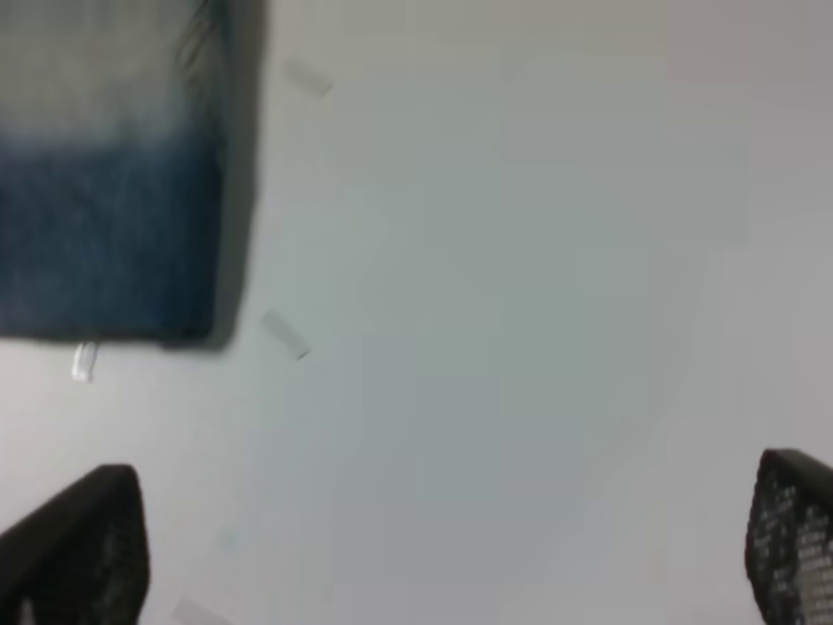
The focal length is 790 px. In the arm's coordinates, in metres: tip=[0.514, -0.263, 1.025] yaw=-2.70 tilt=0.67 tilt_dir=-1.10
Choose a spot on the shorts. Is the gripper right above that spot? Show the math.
Shorts: pixel (106, 171)
Going straight down, the gripper lands at: (421, 530)
Error right in the image: about -0.148 m
Error up in the image: about 0.165 m
Image right, in the arm's axes = (cos(yaw), sin(yaw)) = (cos(-2.70), sin(-2.70)) = (-0.904, -0.427)
Image up, in the arm's axes = (-sin(yaw), cos(yaw)) = (0.427, -0.904)
Move = error right * image right + error up * image up = -0.148 * (-0.904, -0.427) + 0.165 * (0.427, -0.904) = (0.204, -0.086) m
New position = tip + move = (0.514, -0.263) + (0.204, -0.086) = (0.718, -0.349) m
Distance to move = sqrt(0.204^2 + (-0.086)^2) = 0.221 m
Lined up (within 0.02 m)? 0.221 >= 0.02, so no
